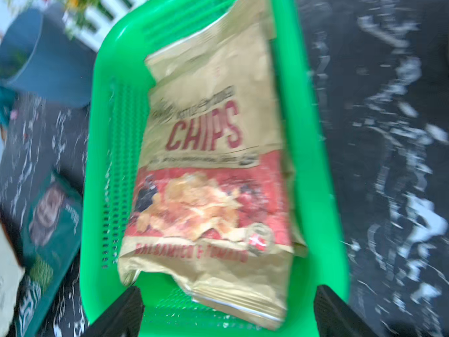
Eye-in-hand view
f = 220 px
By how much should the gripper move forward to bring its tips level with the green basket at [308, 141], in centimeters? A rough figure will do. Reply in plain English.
The gripper's remaining advance to be level with the green basket at [308, 141] is 11 cm.
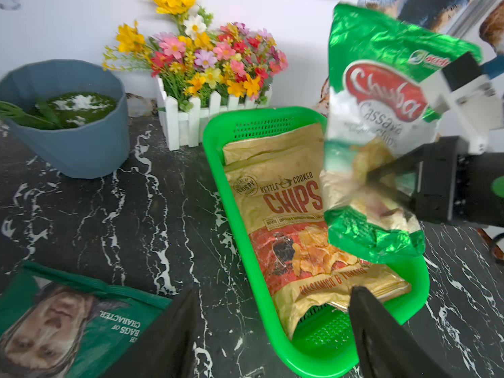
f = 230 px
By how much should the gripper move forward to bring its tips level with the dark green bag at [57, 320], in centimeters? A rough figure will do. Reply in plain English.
The gripper's remaining advance to be level with the dark green bag at [57, 320] is 9 cm.
